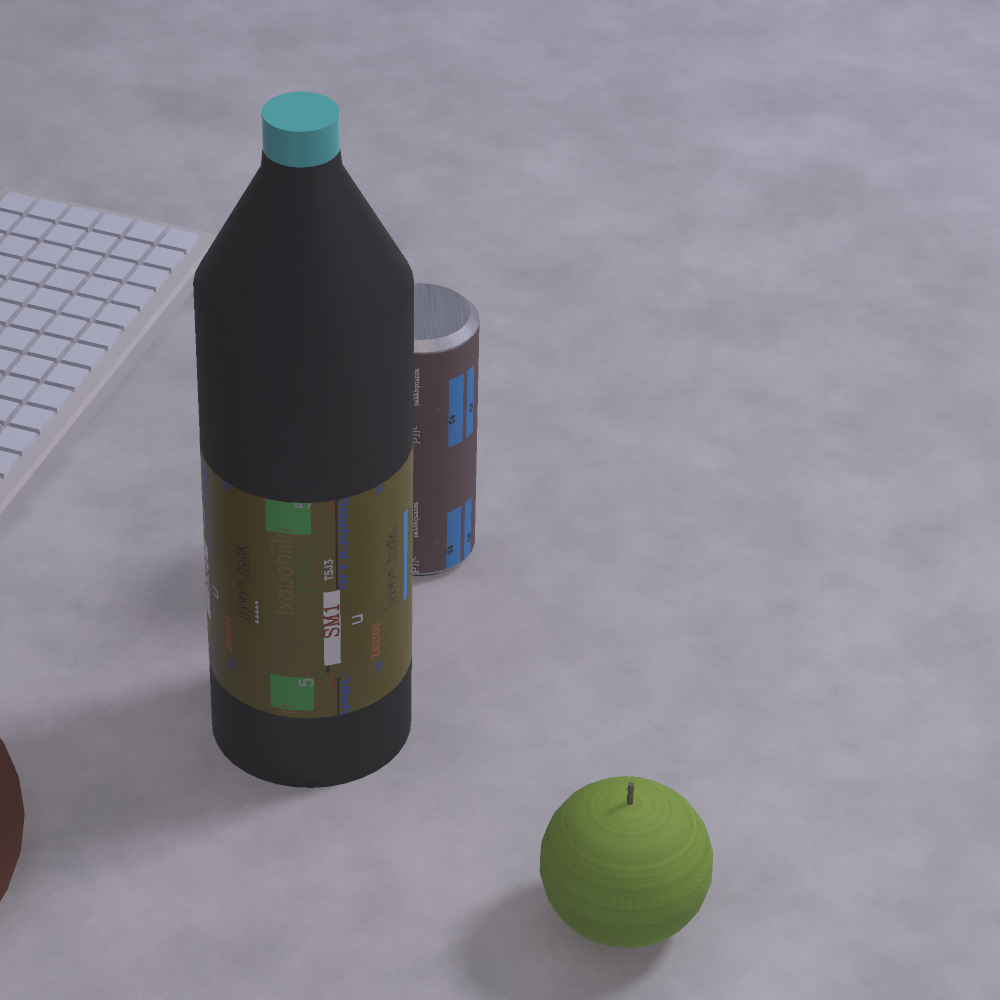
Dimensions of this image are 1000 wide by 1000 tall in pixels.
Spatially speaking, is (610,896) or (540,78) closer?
(610,896)

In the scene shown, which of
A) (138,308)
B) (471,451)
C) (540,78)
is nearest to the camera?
(471,451)

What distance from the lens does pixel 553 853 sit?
1325 mm

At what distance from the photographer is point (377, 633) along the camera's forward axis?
4.541 feet

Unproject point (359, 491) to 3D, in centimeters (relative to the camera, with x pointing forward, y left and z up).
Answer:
(133.2, 5.7, 0.3)

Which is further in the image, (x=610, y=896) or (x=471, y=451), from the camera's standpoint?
(x=471, y=451)

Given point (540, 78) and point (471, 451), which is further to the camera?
point (540, 78)

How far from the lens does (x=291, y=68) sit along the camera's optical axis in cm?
190.6

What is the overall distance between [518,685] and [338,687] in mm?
117

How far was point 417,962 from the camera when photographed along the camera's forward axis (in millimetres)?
1340

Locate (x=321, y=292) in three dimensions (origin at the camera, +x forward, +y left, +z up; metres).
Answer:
(1.278, 0.069, 0.080)

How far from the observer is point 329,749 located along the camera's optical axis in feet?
4.625

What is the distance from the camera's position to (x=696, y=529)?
157.1cm

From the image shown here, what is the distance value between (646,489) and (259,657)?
11.12 inches

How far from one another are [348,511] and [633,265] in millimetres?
455

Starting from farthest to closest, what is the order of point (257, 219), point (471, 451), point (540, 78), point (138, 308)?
point (540, 78) → point (138, 308) → point (471, 451) → point (257, 219)

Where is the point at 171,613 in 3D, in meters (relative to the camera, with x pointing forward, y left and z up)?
(1.513, 0.151, -0.052)

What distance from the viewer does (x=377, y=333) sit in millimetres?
1291

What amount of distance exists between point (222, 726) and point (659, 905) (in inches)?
8.89

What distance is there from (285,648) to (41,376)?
315 mm

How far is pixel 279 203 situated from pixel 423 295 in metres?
0.219

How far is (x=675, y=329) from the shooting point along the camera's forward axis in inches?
67.08

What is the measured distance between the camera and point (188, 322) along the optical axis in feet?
5.576
